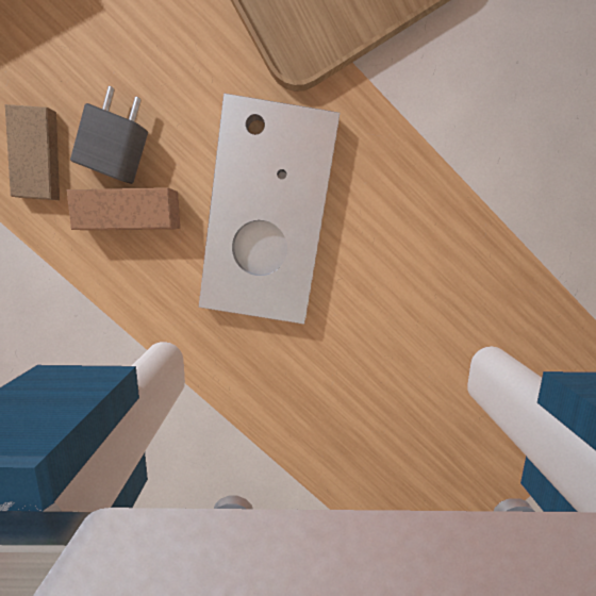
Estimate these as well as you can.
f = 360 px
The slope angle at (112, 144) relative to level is 0°.
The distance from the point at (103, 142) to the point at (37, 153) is 55 mm.
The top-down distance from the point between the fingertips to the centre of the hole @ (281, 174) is 86 mm.
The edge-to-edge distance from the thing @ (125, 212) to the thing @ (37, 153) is 17 mm.
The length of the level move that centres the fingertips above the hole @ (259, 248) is 50 mm.
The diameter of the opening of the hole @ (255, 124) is 13 mm.
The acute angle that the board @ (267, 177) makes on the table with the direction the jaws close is 82°.
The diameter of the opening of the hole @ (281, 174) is 7 mm.
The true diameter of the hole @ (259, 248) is 40 mm.
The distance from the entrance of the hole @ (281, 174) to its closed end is 10 mm.
